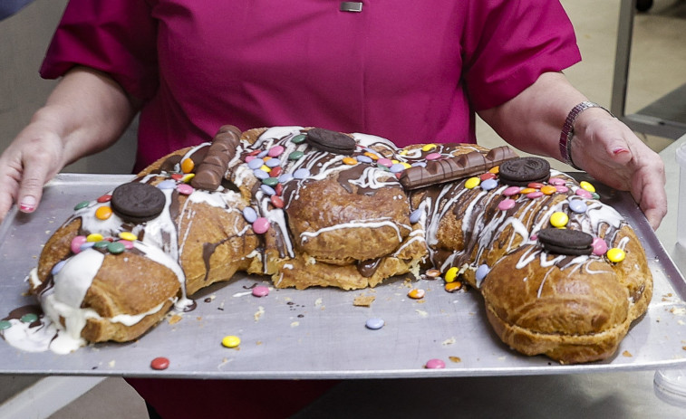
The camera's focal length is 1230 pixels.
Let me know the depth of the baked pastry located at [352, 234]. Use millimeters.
roughly 1022 mm
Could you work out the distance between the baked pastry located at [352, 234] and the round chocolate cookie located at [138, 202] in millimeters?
roughly 179 mm
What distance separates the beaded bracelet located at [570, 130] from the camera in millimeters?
roughly 1156 mm
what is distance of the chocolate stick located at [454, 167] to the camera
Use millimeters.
roughly 1066 mm
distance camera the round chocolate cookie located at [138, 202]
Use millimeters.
roughly 1012 mm
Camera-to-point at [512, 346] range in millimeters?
roughly 947 mm
